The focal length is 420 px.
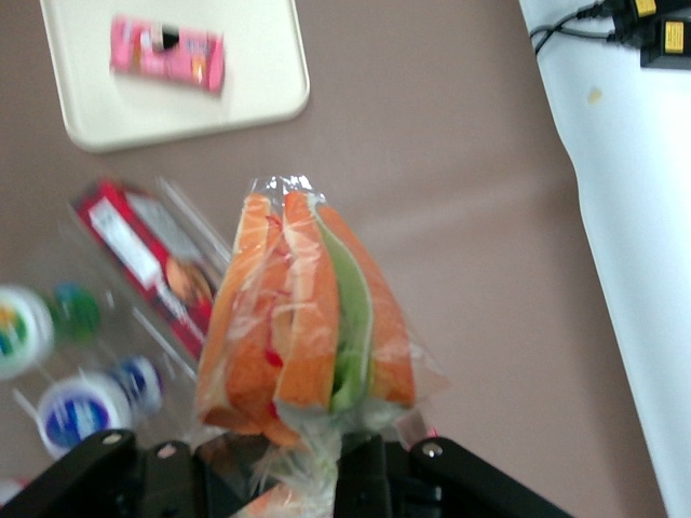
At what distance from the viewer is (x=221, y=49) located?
43.8 cm

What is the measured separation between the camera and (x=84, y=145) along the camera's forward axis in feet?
1.467

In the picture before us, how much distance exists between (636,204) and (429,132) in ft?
0.836

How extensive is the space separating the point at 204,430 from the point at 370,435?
0.041 meters

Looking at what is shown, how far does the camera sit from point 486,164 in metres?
0.476

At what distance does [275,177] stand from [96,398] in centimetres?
27.4

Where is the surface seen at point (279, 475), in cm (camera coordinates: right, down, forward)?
(-1.9, 5.8, 11.2)

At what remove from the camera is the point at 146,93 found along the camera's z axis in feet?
1.481

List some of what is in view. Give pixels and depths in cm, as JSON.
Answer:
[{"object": "tray", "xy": [266, 93], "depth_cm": 45.9}, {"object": "pink packet", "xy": [166, 52], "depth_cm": 42.1}, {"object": "sandwich", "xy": [307, 323], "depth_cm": 10.2}]

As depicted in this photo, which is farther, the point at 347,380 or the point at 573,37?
the point at 573,37

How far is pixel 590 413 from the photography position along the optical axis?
480mm

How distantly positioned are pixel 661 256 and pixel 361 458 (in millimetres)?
524

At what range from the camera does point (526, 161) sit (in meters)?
0.479

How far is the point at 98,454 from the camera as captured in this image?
0.091 meters

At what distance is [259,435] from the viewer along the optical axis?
113mm

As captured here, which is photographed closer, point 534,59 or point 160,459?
point 160,459

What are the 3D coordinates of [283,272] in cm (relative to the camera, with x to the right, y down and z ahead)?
(-1.9, 0.4, 11.7)
